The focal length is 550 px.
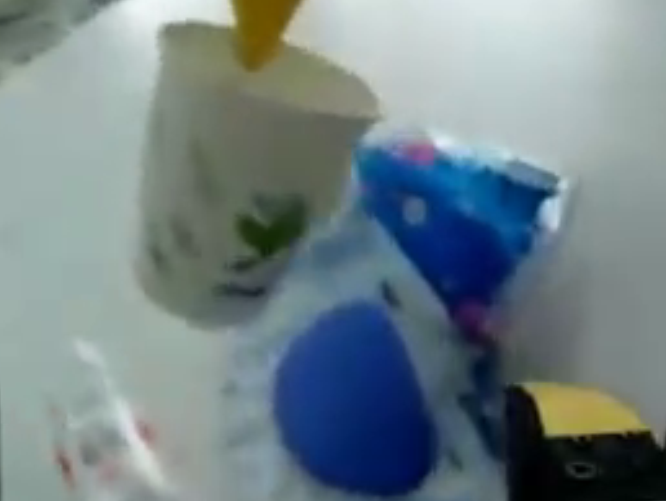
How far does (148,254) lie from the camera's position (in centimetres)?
16.3

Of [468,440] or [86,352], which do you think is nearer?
[468,440]

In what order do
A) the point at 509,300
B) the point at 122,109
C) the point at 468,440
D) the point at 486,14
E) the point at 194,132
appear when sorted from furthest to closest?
the point at 122,109, the point at 486,14, the point at 509,300, the point at 468,440, the point at 194,132

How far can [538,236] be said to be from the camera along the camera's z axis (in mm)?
272

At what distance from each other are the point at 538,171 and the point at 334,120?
21.7 cm

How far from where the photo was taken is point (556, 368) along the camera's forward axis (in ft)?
0.882

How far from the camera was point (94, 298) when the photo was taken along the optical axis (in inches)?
15.54

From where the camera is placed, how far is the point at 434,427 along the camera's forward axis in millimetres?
255

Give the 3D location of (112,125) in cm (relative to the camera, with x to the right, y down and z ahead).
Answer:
(-26.5, -14.7, 60.9)

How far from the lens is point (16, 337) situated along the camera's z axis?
38.0 cm

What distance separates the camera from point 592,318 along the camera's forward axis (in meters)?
0.281

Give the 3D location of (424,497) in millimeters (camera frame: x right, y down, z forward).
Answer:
(44, 113, 231)

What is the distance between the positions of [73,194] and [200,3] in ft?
1.775

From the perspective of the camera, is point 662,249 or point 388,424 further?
point 662,249

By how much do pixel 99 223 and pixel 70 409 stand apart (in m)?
0.243

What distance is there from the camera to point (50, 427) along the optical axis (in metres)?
0.313

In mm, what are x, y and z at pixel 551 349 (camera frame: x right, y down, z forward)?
(118, 56, 277)

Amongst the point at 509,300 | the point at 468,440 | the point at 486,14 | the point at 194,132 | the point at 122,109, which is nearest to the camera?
the point at 194,132

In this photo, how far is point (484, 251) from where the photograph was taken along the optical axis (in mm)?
286

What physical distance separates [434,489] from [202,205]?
0.172 meters

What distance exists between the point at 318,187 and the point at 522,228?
166 mm

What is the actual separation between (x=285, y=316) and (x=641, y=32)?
1.480 ft

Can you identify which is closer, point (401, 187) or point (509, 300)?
point (509, 300)
